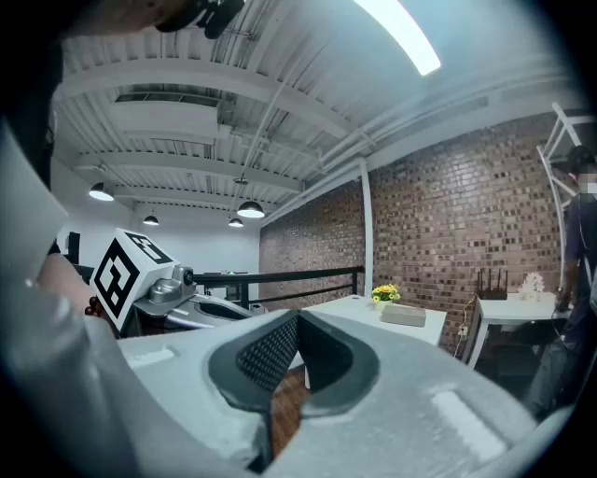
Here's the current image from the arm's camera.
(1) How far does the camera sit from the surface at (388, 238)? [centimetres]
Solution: Somewhere near 162.2 centimetres.
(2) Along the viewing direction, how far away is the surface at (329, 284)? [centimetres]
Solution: Roughly 245.2 centimetres.
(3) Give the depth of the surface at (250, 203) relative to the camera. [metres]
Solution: Close to 2.383 metres.
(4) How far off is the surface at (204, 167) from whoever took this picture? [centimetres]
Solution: Maybe 219.9 centimetres.
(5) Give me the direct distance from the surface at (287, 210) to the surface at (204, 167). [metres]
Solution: Approximately 2.391 metres.
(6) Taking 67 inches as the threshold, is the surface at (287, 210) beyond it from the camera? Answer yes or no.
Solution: Yes.
